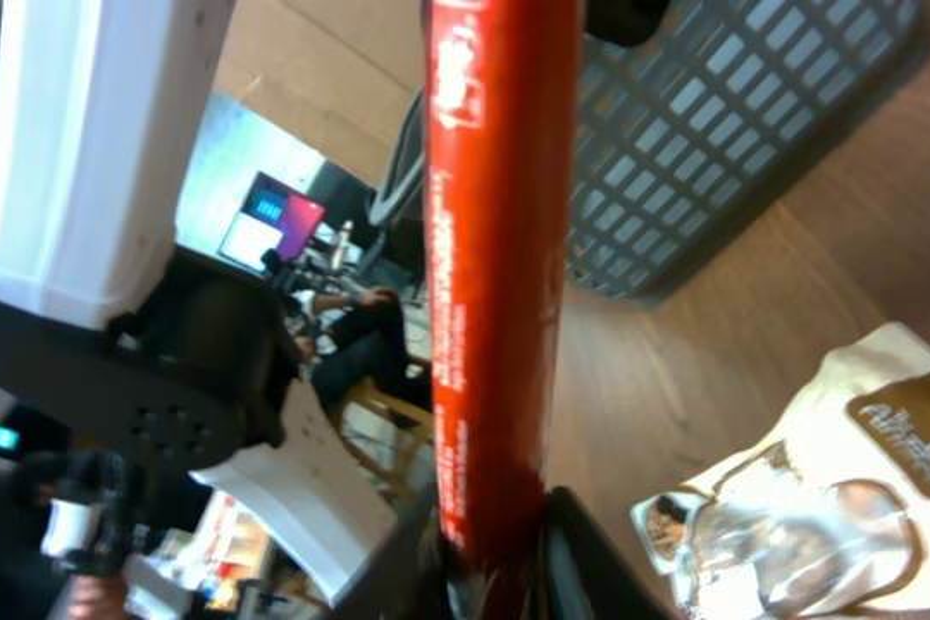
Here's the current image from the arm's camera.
Relative to the red bar located at (510, 250), is the packet located at (884, 508) on the left or the right in the image?
[a] right
[b] left
[a]
would the red bar located at (510, 250) travel farther from the camera or closer to it on its way to the packet located at (884, 508)?
[a] closer
[b] farther
[b]
Direction in the image for moving the packet located at (884, 508) to the red bar located at (510, 250)? Choose up or down.
[a] up
[b] down
[a]
